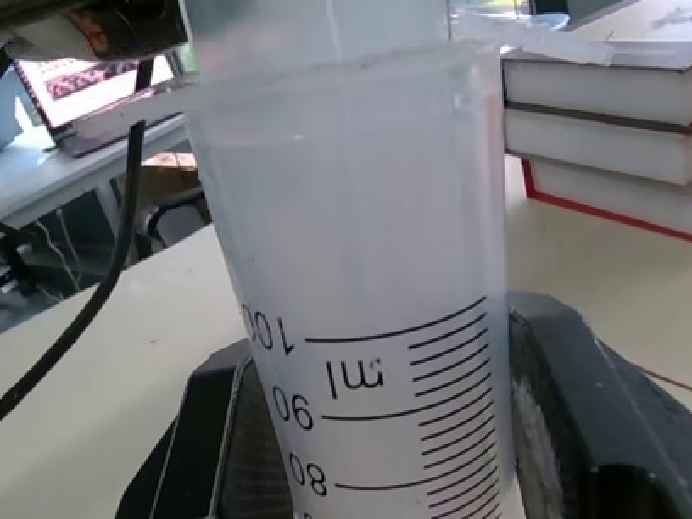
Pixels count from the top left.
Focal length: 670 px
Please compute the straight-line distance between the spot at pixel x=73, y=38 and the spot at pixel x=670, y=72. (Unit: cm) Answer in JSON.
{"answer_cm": 32.1}
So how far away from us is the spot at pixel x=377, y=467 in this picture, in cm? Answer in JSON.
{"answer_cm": 7.6}
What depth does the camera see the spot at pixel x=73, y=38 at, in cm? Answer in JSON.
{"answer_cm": 18.3}
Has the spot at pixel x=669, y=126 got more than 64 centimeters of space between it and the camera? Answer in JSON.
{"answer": false}
